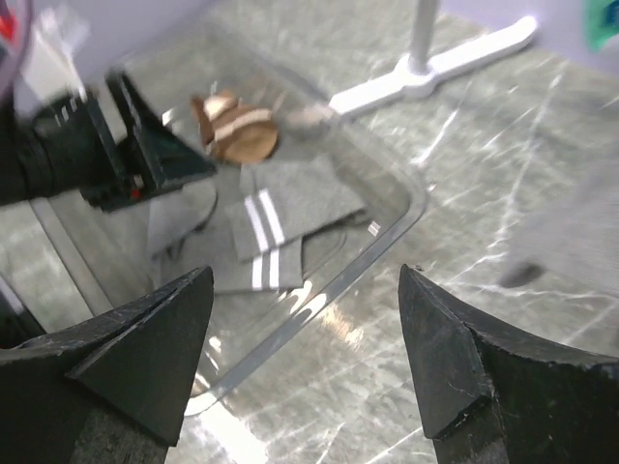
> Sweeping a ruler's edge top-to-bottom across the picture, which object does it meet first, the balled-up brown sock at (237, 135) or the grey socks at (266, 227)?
the balled-up brown sock
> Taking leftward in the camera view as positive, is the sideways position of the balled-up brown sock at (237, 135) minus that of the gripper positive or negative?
positive
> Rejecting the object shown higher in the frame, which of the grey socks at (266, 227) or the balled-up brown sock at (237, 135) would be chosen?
the grey socks
